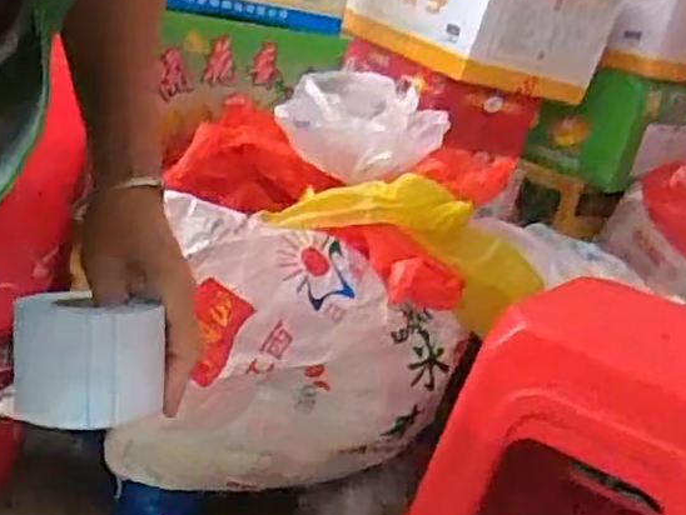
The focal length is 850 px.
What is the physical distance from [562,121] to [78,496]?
1.13 metres

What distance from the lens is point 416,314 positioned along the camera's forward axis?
1006 millimetres

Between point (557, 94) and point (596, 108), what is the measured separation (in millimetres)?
290

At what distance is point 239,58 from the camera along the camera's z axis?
114.2 cm

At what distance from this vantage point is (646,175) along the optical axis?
1.59 meters

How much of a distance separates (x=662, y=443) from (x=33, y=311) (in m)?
0.60

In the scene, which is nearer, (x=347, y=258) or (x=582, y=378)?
(x=582, y=378)

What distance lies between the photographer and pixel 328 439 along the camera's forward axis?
3.285 ft

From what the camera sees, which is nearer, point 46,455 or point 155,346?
point 155,346

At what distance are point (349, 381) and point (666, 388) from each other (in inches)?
13.29

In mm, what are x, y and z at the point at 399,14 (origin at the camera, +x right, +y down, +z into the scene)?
(90, -388, 1380)

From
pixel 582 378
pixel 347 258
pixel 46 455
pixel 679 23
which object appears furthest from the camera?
pixel 679 23

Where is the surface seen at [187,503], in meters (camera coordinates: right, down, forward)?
(-0.223, 0.352, 1.183)

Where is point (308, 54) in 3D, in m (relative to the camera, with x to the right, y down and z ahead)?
(-0.049, -0.287, 1.210)

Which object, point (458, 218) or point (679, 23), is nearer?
point (458, 218)

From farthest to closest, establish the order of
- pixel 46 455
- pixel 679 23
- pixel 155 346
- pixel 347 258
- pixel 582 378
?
pixel 679 23 > pixel 46 455 > pixel 347 258 > pixel 582 378 > pixel 155 346

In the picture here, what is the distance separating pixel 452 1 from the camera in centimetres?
129.4

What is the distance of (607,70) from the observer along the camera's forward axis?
1.64m

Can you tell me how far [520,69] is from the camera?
1.32 m

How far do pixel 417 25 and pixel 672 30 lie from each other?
0.48m

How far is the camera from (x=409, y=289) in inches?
38.71

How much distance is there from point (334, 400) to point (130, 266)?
543 mm

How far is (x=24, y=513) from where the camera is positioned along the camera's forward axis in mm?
1098
